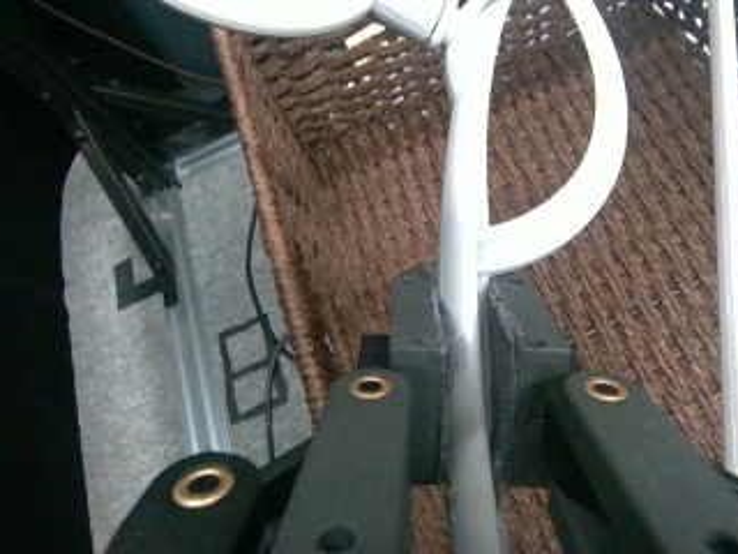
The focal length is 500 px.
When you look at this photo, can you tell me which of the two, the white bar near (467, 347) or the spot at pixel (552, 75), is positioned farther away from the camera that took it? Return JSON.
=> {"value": "spot at pixel (552, 75)"}
